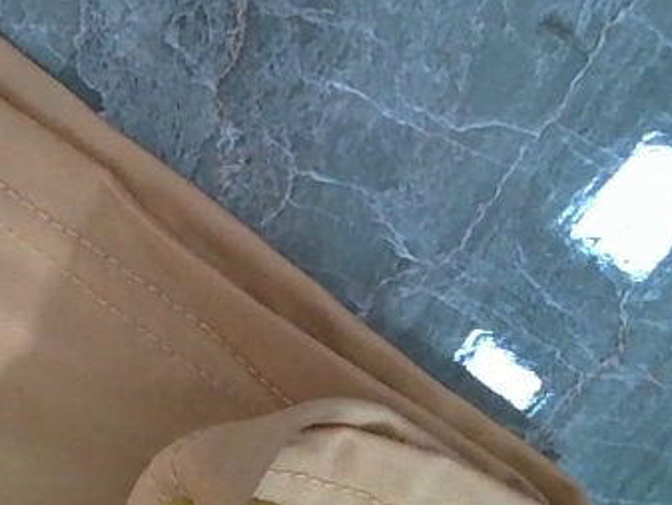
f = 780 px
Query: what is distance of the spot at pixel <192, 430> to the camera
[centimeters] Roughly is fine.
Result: Roughly 14 centimeters.
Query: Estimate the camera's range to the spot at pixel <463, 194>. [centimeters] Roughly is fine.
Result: I'd estimate 13 centimeters.
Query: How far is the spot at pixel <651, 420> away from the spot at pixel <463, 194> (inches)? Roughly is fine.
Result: Close to 2 inches.
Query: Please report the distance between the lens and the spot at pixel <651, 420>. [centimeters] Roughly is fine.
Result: Its depth is about 15 centimeters.
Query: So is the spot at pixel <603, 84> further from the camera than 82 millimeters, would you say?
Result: Yes
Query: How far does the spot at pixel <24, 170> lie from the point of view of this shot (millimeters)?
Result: It's about 122 millimeters away.
